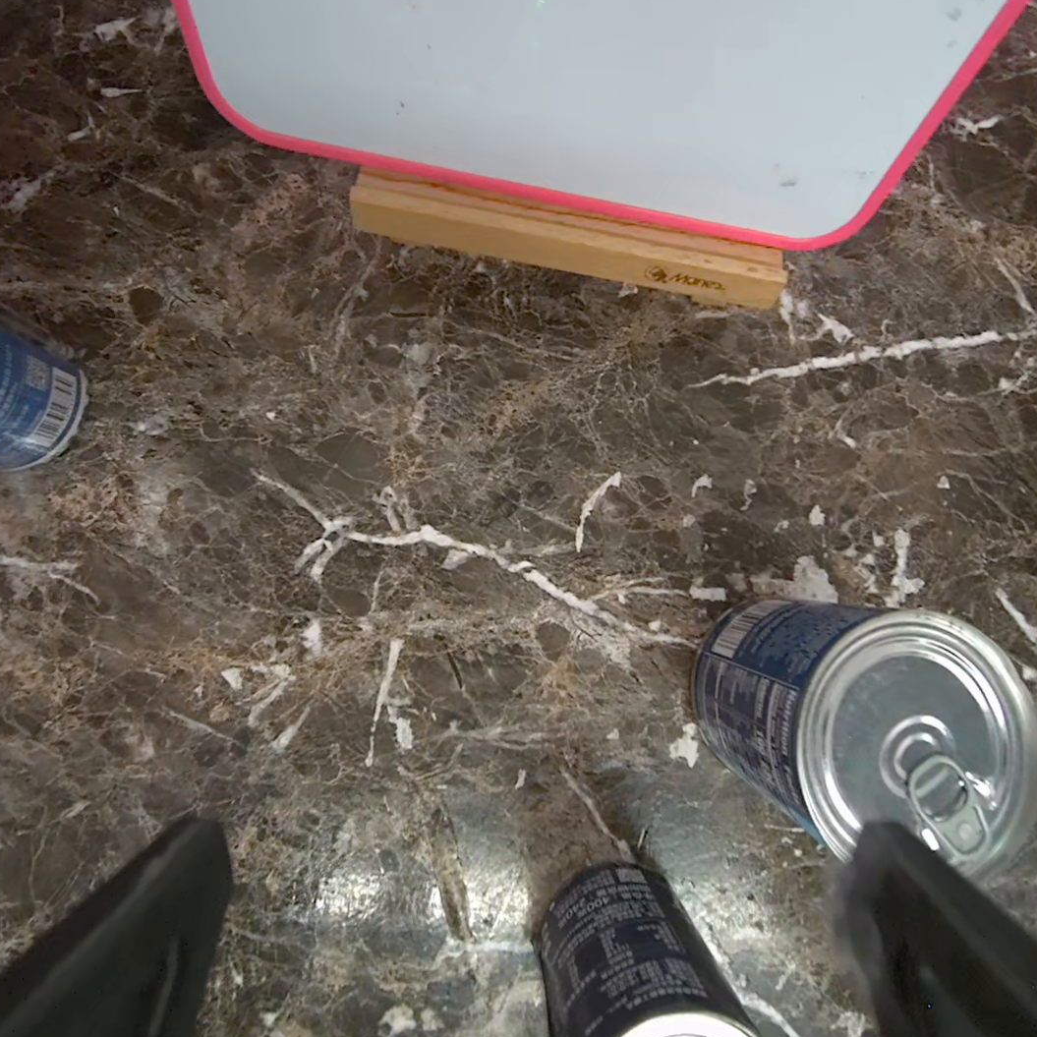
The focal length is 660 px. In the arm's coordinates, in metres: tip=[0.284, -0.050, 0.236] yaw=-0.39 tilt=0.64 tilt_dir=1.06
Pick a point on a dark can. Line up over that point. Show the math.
Dark can: pixel (869, 714)
Spot straight below the gripper: (494, 674)
Error right in the picture ≈ 0.122 m
Error up in the picture ≈ -0.002 m
Picture right, in the arm's axes = (cos(yaw), sin(yaw)) = (cos(-0.39), sin(-0.39)) = (0.925, -0.380)
Picture up, in the arm's axes = (-sin(yaw), cos(yaw)) = (0.380, 0.925)
Move = error right × picture right + error up × picture up = 0.122 × (0.925, -0.380) + (-0.002) × (0.380, 0.925) = (0.112, -0.048) m
Target = tip + move = (0.284, -0.050) + (0.112, -0.048) = (0.396, -0.098) m
Distance to move = √(0.112² + (-0.048)²) = 0.122 m
Lined up before moving (within 0.02 m)? 0.122 ≥ 0.02, so no
